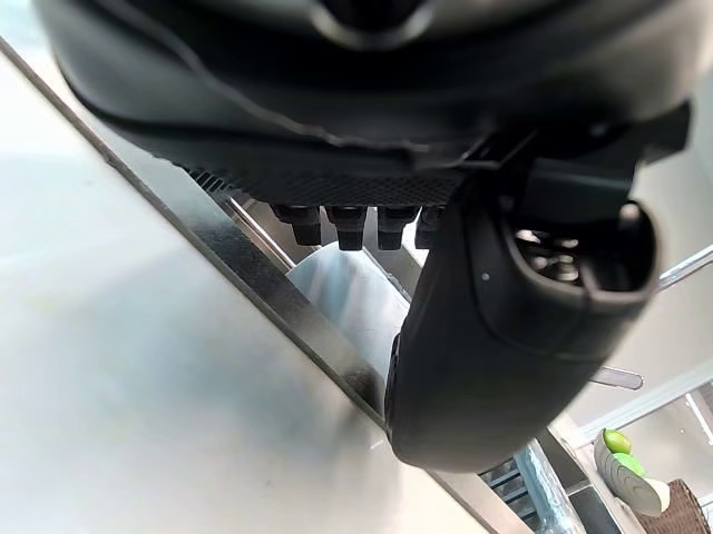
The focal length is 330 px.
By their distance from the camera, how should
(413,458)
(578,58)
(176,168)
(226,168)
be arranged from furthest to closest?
1. (176,168)
2. (413,458)
3. (226,168)
4. (578,58)

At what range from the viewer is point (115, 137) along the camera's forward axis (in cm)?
14.4

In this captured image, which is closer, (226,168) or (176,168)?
(226,168)

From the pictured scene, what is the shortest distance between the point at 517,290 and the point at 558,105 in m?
0.024

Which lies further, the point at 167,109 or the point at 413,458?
the point at 413,458

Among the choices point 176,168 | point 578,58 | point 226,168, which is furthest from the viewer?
point 176,168

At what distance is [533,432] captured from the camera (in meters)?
0.072

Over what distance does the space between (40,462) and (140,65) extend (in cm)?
8.9

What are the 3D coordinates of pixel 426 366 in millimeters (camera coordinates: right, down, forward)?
(12, 18, 71)

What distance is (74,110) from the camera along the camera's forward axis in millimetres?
140

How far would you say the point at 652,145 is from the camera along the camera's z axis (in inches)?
1.70

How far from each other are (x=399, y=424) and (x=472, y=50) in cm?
8.7

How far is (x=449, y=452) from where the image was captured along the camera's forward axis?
0.294 feet

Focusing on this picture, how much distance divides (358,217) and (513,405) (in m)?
0.081

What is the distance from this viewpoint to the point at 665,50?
3.6cm

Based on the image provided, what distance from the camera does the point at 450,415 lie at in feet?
0.252

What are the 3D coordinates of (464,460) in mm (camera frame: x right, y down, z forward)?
(25, 48, 91)

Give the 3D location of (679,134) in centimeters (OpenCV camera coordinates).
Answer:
(3.9, -1.9, 4.2)

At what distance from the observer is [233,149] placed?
55mm

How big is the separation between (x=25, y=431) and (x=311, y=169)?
0.090 metres

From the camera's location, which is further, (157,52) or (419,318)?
(419,318)

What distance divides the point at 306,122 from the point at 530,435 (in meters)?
0.076

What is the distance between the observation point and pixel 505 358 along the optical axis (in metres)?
0.057
